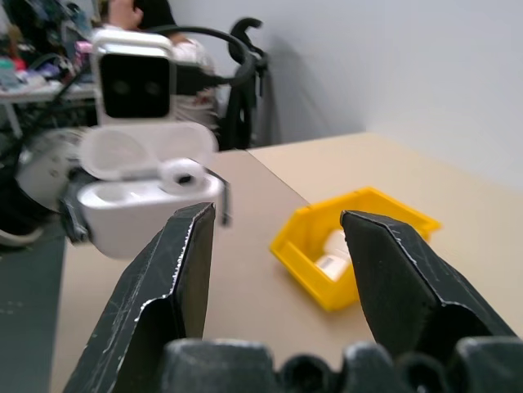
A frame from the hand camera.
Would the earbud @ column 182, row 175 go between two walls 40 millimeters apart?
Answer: yes
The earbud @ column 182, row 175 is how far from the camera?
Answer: Roughly 136 millimeters from the viewpoint.
